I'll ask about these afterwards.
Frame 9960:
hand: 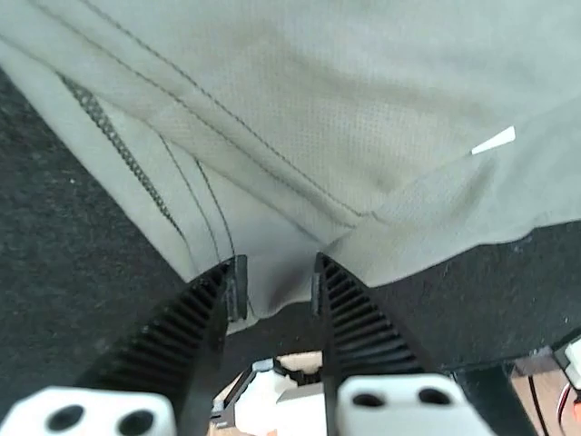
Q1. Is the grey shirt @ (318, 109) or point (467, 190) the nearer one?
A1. The grey shirt @ (318, 109).

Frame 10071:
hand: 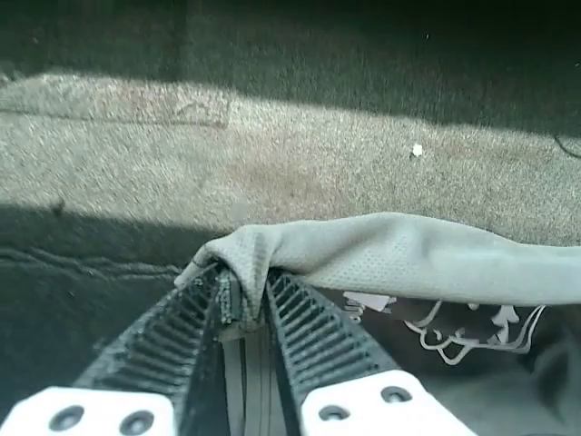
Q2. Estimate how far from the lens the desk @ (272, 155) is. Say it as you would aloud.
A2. Two hundred eighty millimetres.

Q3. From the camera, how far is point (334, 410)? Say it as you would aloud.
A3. Seventy-five millimetres.

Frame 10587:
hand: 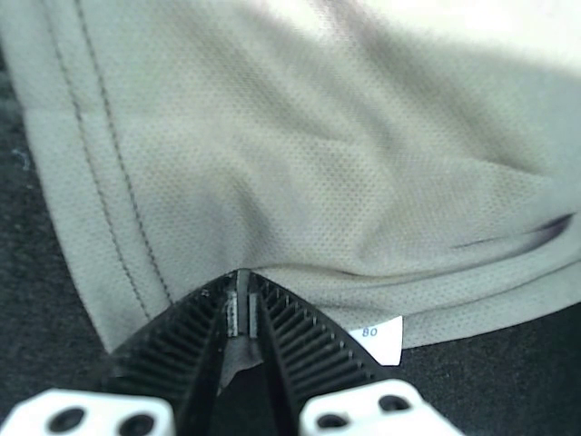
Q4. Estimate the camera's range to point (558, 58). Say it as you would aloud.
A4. One hundred fifty-six millimetres.

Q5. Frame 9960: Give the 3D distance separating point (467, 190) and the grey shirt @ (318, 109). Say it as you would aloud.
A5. Sixty-eight millimetres.

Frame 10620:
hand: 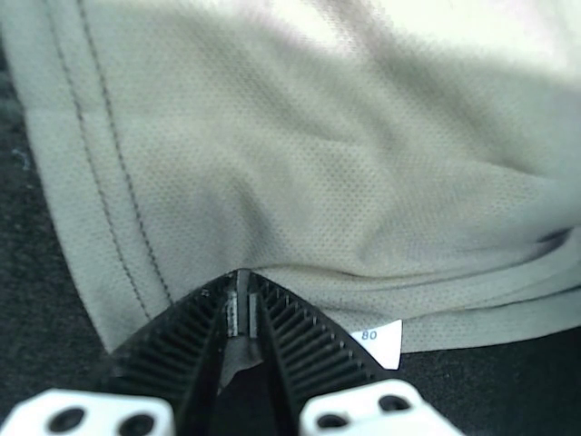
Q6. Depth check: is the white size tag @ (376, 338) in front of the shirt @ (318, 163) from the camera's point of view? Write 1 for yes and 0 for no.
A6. 0

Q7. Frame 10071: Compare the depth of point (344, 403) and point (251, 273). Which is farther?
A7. Point (251, 273).

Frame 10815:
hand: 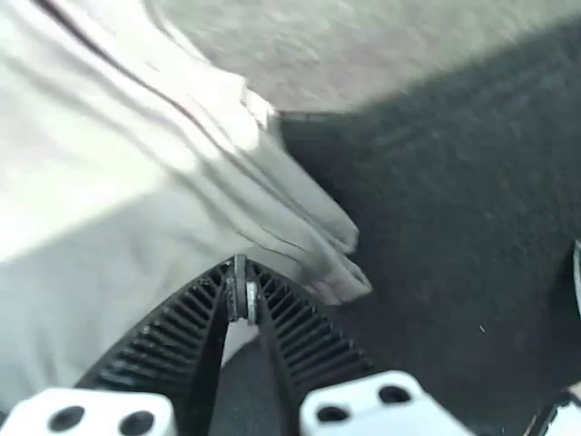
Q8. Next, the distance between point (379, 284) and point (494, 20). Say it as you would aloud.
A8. One hundred three millimetres.

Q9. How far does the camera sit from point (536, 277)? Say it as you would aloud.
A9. One hundred seventy millimetres.

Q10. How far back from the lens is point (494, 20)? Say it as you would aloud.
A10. One hundred thirty-two millimetres.

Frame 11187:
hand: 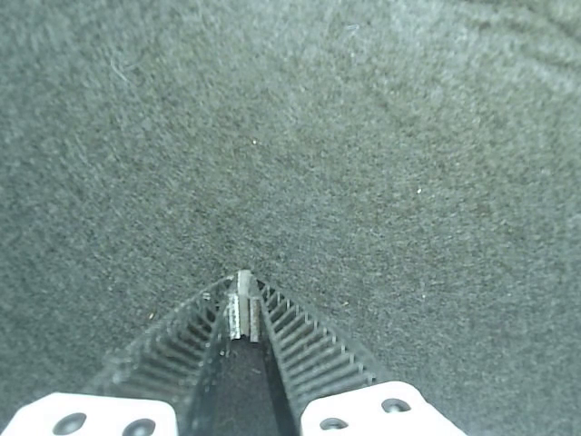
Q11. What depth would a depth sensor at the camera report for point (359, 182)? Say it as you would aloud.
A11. One hundred forty-five millimetres.

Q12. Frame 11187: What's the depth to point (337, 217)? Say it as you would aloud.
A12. One hundred forty-six millimetres.

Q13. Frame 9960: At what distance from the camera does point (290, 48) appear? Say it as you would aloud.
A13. One hundred thirteen millimetres.

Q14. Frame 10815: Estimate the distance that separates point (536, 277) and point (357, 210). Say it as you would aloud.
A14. Eighty-one millimetres.

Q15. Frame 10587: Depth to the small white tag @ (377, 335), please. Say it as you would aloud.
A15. One hundred seventy-five millimetres.

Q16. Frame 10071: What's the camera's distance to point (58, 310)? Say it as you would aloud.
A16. Two hundred seventy-one millimetres.

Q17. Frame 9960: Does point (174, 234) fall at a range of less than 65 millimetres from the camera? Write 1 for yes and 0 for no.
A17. 0

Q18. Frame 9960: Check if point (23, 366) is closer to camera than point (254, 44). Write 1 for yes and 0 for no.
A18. 0

